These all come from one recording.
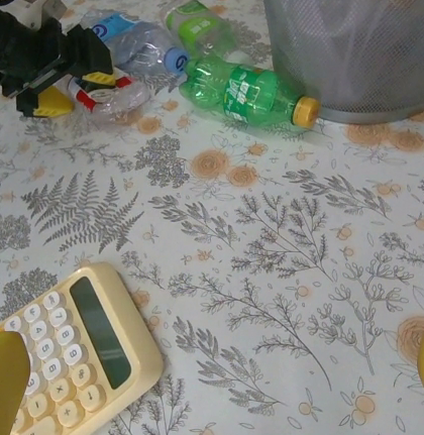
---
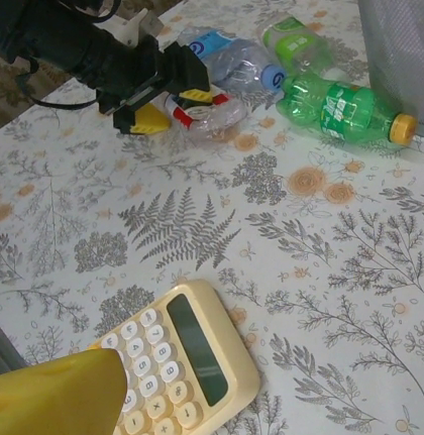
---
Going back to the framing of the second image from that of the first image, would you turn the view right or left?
left

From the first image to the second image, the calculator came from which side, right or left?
left

